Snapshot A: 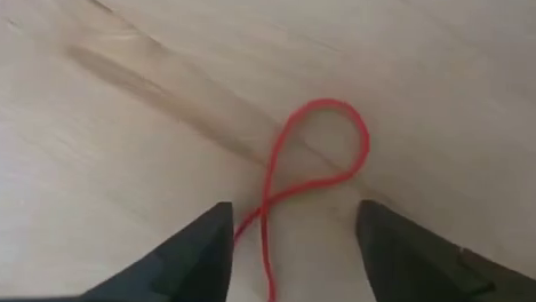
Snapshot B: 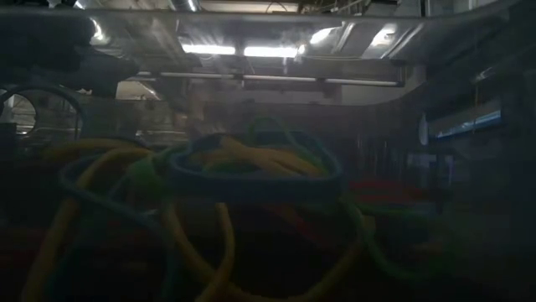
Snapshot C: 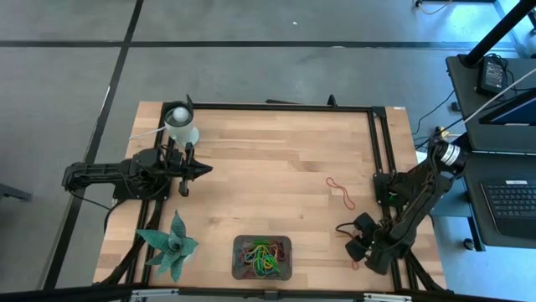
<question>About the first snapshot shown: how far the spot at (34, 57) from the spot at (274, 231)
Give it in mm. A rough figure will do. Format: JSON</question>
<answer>{"result_mm": 77}</answer>
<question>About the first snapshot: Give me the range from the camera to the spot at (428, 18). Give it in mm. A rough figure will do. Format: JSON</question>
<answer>{"result_mm": 87}</answer>
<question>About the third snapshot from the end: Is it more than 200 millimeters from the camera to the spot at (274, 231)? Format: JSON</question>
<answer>{"result": false}</answer>
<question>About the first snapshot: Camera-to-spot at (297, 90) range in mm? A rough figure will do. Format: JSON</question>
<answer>{"result_mm": 92}</answer>
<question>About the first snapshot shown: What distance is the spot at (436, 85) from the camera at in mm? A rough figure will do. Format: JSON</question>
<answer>{"result_mm": 89}</answer>
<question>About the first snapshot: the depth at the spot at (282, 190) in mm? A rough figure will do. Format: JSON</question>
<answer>{"result_mm": 96}</answer>
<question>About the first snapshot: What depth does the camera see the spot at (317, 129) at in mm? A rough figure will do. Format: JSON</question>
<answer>{"result_mm": 93}</answer>
